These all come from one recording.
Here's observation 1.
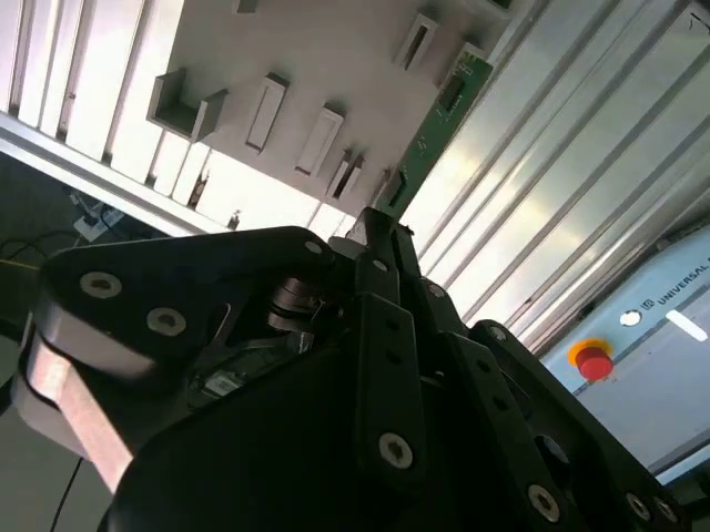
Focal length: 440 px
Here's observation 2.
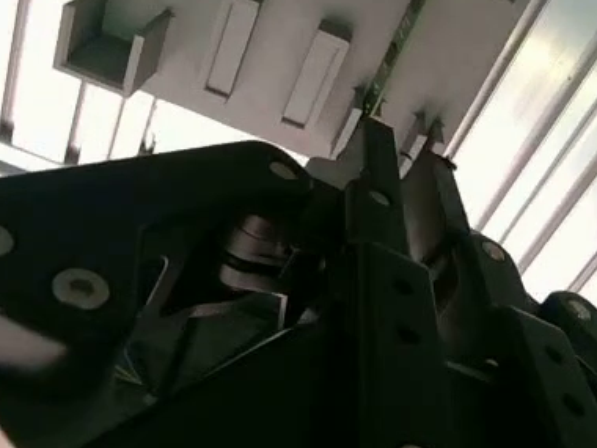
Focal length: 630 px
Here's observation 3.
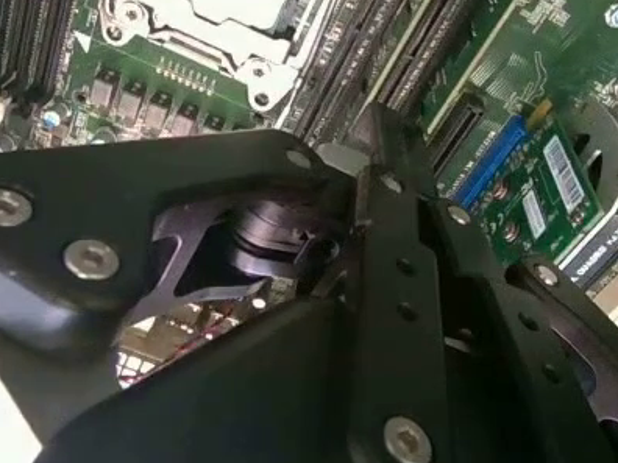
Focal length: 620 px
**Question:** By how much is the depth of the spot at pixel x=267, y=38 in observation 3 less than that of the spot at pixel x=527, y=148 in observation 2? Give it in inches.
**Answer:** 5.4 inches

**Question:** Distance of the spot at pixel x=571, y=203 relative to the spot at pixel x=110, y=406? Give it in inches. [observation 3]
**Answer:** 5.5 inches

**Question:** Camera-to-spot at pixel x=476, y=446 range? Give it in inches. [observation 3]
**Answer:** 3.1 inches

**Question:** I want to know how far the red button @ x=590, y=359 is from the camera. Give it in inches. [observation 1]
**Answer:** 15.0 inches

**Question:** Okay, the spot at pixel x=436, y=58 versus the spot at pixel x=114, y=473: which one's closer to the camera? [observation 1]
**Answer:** the spot at pixel x=114, y=473

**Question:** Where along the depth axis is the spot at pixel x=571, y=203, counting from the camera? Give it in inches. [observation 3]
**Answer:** 6.6 inches

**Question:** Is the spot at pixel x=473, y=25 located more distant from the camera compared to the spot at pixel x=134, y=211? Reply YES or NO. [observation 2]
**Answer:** YES

